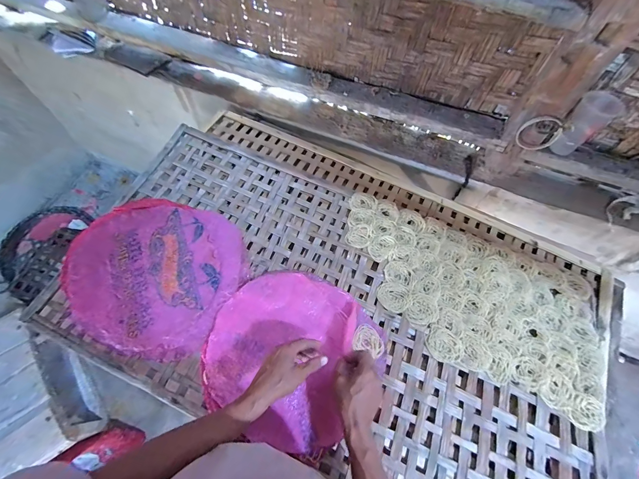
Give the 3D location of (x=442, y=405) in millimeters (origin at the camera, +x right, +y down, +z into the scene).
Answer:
(243, 326, 586)

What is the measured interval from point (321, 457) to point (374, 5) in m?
0.950

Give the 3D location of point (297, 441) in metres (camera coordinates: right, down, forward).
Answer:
(-0.040, 0.366, 0.538)

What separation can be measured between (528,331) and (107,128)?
1817 millimetres

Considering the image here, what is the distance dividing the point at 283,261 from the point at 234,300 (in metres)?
0.149

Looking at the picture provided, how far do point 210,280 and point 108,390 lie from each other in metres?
0.890

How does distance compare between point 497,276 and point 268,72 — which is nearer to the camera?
point 497,276

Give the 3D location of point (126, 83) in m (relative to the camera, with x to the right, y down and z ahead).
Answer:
(-0.713, -0.577, 1.102)

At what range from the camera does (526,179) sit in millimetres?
850

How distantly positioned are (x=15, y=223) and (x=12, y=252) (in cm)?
13.7

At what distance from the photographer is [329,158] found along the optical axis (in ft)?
2.881

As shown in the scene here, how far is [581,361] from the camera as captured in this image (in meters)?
0.622

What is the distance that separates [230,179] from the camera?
830 mm

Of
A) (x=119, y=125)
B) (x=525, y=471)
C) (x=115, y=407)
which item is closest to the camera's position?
(x=525, y=471)

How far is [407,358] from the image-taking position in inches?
24.95

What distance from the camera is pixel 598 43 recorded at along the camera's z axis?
54.0 centimetres

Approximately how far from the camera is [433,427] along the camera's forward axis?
0.566 metres

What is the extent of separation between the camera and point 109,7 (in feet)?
3.030

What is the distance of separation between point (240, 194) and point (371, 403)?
59.3 cm

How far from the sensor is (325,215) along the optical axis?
0.793 m

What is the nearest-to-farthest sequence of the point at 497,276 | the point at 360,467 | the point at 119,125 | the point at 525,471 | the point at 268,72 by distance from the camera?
1. the point at 360,467
2. the point at 525,471
3. the point at 497,276
4. the point at 268,72
5. the point at 119,125

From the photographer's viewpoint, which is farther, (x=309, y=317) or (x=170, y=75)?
(x=170, y=75)
